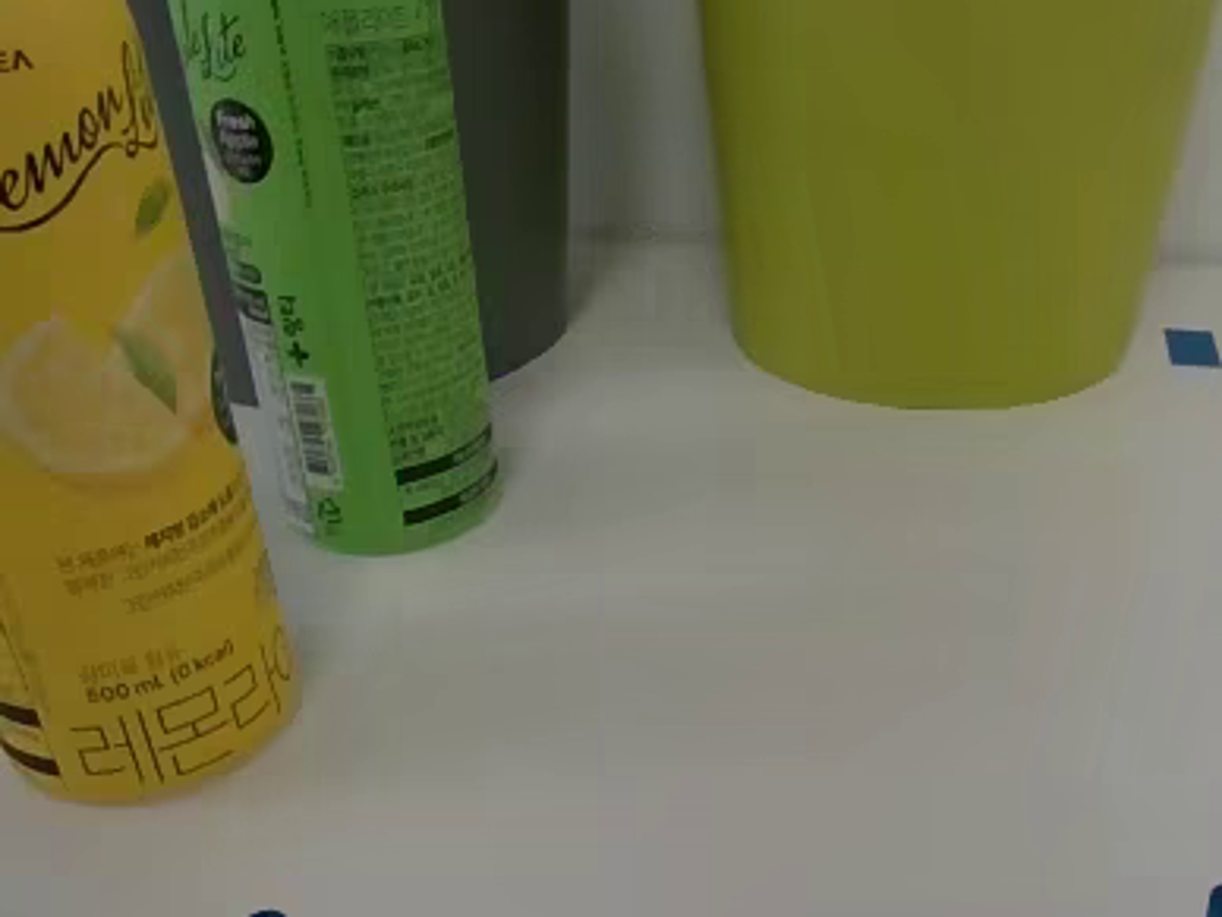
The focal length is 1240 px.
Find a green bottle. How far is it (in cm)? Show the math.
Pixel: (307, 23)
Opposite edges: (203, 136), (448, 91)
Size in pixels = √((448 - 203)² + (136 - 91)²) = 249 px
Physical size ≈ 5.9 cm
Depth = focal length × physical size / size in pixels = 1240 × 5.9 / 249 = 29.4 cm
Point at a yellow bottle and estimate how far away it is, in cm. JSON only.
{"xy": [140, 612], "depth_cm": 24.3}
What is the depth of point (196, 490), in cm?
24.4
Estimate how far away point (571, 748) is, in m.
0.28
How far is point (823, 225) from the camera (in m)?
0.41
